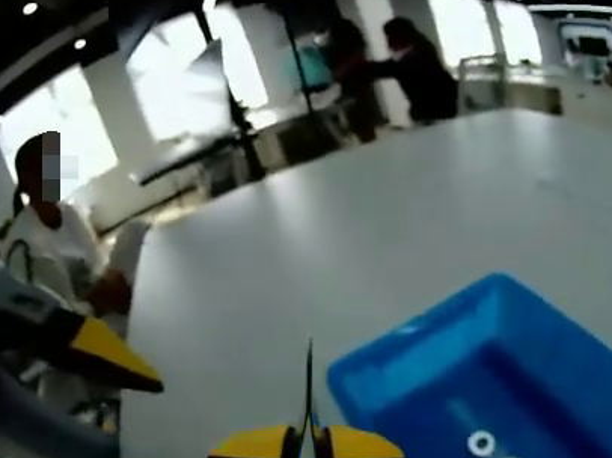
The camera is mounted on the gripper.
measured depth of the blue container at <528, 442> - 112 millimeters
extra camera distance the point at <498, 178> compared to the white table at <317, 261> - 76 millimeters
distance camera to the point at <65, 85> - 2832 millimeters
viewer distance to the point at <547, 330> - 133 millimeters
straight-line distance the point at <498, 178> to the blue container at <528, 442> - 401 millimeters
